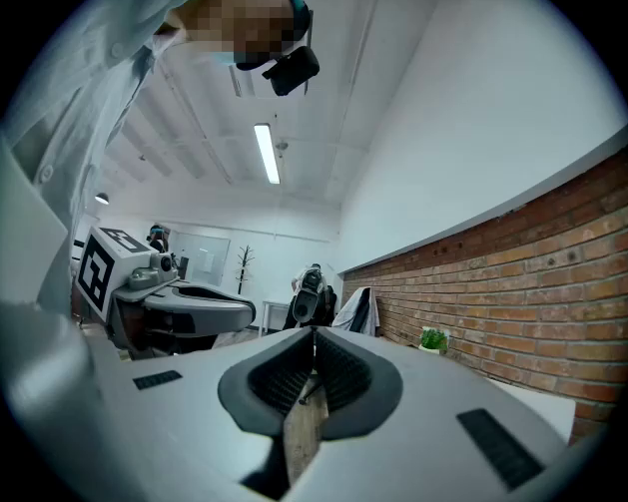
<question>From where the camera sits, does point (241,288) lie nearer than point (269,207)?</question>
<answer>Yes.</answer>
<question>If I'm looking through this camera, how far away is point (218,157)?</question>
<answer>Approx. 8.4 feet.</answer>
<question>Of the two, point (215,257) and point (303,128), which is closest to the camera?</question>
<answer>Point (303,128).</answer>
